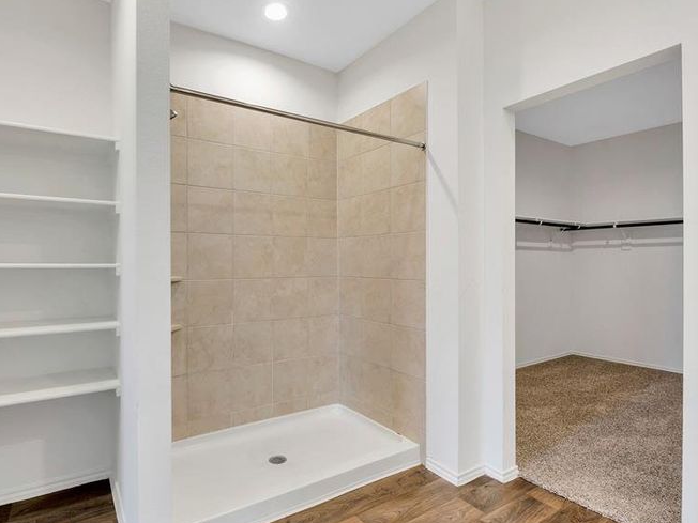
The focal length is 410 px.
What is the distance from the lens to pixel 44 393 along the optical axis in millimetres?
1697

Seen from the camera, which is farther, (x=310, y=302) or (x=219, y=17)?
(x=310, y=302)

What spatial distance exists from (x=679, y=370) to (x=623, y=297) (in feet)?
2.75

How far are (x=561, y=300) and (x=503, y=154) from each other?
10.8 ft

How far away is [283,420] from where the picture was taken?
281cm

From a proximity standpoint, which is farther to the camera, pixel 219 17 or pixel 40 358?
pixel 219 17

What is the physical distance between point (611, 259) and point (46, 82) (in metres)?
5.43

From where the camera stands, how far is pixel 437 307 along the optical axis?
2.38 meters

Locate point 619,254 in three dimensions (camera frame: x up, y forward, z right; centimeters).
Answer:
(8, 490, 295)

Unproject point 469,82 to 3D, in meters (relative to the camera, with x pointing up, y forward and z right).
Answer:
(0.97, 2.33, 0.64)

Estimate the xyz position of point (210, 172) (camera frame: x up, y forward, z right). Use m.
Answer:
(0.56, 2.51, -0.88)

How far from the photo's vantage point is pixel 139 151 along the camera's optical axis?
4.51 feet

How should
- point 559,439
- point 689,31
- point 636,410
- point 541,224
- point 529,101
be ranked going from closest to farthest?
point 689,31 → point 529,101 → point 559,439 → point 636,410 → point 541,224

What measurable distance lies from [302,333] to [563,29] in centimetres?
226

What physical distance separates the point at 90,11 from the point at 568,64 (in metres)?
2.44

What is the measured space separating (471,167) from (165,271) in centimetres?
170

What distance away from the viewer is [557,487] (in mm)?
2213

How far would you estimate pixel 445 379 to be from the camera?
2.32 m

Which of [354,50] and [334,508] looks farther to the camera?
[354,50]

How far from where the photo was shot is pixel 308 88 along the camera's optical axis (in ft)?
9.89

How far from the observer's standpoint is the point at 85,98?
6.80ft

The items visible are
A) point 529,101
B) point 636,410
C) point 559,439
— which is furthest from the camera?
point 636,410

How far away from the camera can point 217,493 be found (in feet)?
6.39
